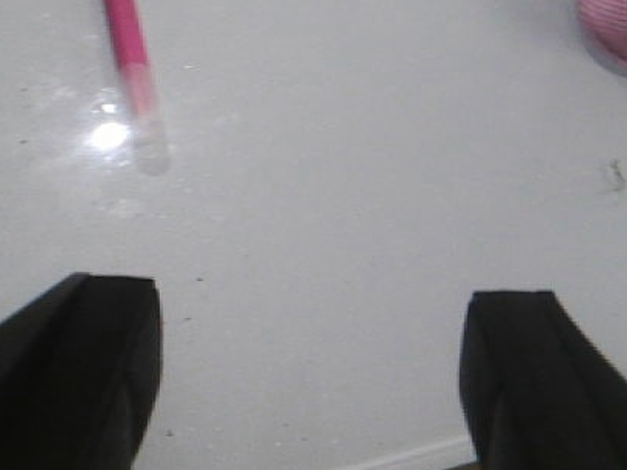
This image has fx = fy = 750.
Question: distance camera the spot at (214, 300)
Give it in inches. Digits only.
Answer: 12.3

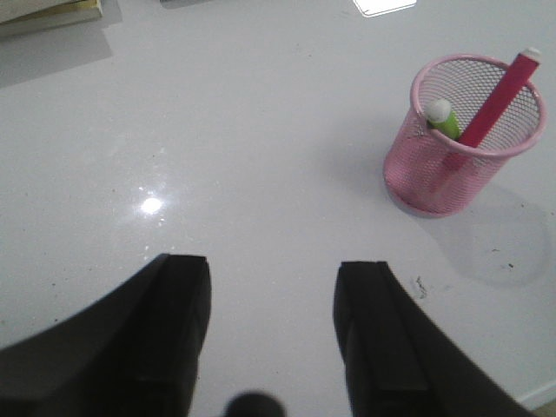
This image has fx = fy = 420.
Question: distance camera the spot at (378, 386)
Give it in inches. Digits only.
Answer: 2.9

